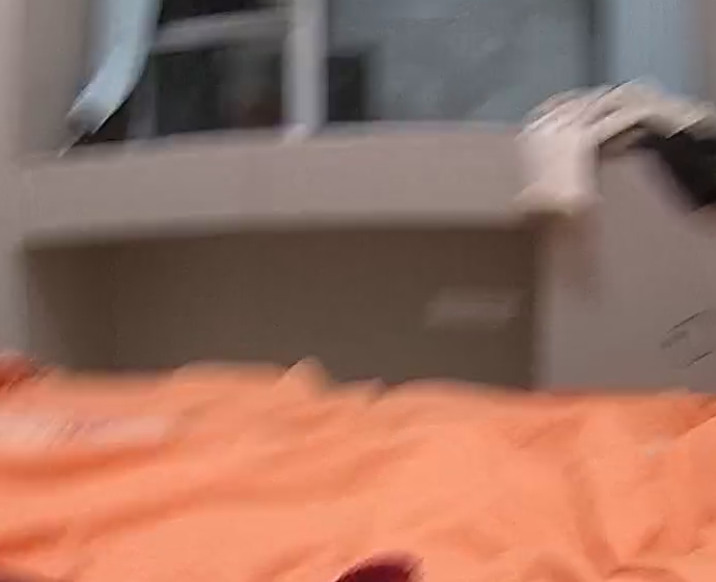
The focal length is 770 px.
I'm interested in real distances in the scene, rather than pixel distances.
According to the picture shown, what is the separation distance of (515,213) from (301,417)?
83.0 cm

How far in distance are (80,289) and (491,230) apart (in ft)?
4.023

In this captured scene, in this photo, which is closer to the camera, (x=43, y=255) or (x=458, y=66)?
(x=43, y=255)

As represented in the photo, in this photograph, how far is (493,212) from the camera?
1719 mm

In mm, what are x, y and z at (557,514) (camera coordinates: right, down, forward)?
(126, 137, 458)

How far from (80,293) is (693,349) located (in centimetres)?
170.6

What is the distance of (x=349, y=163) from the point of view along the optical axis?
1770 millimetres

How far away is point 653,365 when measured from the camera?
1654 mm

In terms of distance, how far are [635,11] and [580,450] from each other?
1900 mm

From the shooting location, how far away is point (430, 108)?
255.3 centimetres

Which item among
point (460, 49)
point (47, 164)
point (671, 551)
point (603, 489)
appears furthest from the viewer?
point (460, 49)

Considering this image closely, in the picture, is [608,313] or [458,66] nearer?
[608,313]

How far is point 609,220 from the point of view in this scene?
166.2 centimetres

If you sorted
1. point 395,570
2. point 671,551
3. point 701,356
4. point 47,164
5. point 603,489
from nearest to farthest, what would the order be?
point 395,570
point 671,551
point 603,489
point 701,356
point 47,164

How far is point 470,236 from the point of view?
2232 millimetres

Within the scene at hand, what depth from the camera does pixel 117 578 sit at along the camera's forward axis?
1.254 feet

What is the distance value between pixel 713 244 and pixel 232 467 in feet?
4.618

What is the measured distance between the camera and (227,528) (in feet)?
1.477

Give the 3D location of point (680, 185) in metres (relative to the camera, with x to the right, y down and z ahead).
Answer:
(0.715, -0.264, 1.628)

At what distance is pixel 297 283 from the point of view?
7.622 feet

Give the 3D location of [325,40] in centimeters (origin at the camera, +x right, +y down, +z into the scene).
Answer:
(-11.1, -86.7, 256.2)

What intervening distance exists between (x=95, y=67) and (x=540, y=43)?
1.441m

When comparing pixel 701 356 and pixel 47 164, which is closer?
pixel 701 356
